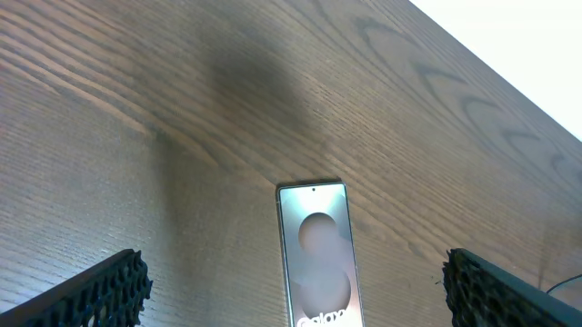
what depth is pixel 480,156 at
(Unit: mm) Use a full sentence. Pixel 480,156 has a depth from the camera of 437 mm.
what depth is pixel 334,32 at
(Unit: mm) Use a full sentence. Pixel 334,32 has a depth from the camera of 359 mm.
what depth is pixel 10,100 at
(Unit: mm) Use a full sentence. Pixel 10,100 has a depth from the camera of 214 mm.
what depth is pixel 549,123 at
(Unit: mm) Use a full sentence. Pixel 549,123 has a depth from the camera of 545 mm.
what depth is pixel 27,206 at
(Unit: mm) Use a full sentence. Pixel 27,206 has a depth from the camera of 207 mm.
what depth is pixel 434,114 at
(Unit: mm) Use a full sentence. Pixel 434,114 has a depth from the camera of 409 mm.
